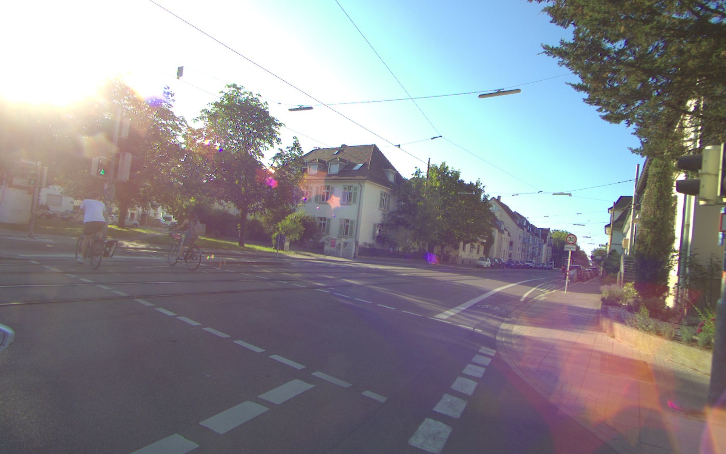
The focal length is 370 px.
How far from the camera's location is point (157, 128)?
74.7ft

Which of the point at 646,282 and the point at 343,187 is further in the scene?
the point at 343,187

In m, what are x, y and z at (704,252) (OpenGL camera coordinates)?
(9.27, -0.41, -10.18)

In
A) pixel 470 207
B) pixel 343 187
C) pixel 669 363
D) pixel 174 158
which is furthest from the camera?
pixel 470 207

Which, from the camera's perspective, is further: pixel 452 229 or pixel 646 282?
pixel 452 229

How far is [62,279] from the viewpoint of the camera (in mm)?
7564

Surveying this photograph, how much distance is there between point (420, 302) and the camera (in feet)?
34.9

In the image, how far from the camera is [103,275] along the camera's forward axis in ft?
28.2

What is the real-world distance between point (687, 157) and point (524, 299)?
11.8 meters

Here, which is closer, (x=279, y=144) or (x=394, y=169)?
(x=279, y=144)

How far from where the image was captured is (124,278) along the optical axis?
8.43 m

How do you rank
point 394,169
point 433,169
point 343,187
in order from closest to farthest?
1. point 343,187
2. point 394,169
3. point 433,169

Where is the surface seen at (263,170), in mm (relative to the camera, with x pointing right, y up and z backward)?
(-7638, 4882, -28230)

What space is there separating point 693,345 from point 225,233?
44.1m

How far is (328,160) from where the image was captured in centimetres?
4586

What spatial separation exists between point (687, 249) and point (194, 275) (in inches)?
550

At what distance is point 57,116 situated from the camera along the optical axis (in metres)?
20.1

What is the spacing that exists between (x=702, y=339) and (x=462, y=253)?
51.1 meters

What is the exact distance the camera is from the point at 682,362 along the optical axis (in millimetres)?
6013

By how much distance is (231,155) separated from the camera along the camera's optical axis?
90.9 ft

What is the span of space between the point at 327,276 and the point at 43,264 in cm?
830

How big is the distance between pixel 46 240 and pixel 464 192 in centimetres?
4122

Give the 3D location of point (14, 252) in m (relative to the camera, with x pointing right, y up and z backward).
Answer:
(-10.70, -0.44, -11.39)
